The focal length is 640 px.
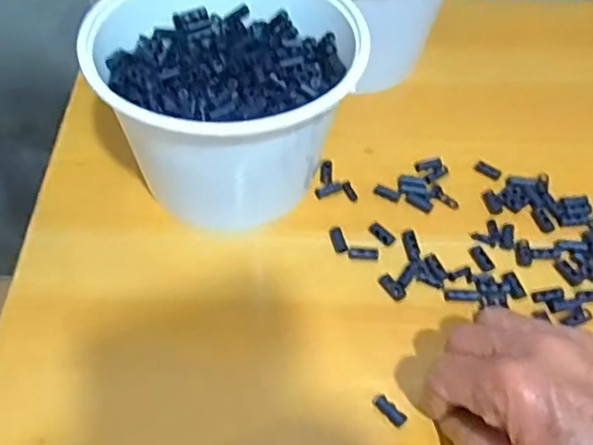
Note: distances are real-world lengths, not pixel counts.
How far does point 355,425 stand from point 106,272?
17.7 centimetres

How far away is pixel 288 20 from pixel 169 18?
0.082 meters

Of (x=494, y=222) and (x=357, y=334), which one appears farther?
(x=494, y=222)

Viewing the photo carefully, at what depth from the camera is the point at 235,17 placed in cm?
44.9

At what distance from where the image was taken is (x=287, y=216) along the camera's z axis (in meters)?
0.435

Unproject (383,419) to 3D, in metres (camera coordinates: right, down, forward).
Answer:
(0.046, 0.106, 0.352)

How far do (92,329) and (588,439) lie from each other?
0.855ft

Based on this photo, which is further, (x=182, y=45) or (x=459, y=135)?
(x=459, y=135)

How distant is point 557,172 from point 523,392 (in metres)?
0.243

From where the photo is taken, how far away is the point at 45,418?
0.339 metres

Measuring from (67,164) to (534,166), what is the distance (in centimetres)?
33.6

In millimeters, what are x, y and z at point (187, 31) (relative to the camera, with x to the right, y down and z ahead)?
(-77, -135, 445)

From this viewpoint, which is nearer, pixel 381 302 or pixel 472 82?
pixel 381 302

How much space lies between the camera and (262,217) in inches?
16.85

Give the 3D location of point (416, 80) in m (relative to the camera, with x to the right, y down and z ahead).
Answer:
(0.100, -0.118, 0.535)

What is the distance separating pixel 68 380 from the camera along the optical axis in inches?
13.89

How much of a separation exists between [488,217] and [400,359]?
0.128 m

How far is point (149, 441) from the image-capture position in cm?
34.0

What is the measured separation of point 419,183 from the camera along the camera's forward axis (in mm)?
457

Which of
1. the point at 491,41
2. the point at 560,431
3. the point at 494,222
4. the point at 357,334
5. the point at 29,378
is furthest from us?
the point at 491,41

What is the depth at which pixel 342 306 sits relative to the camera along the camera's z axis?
1.295 ft

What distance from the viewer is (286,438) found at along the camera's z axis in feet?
1.137

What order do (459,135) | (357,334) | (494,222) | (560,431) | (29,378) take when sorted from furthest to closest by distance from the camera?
(459,135) → (494,222) → (357,334) → (29,378) → (560,431)
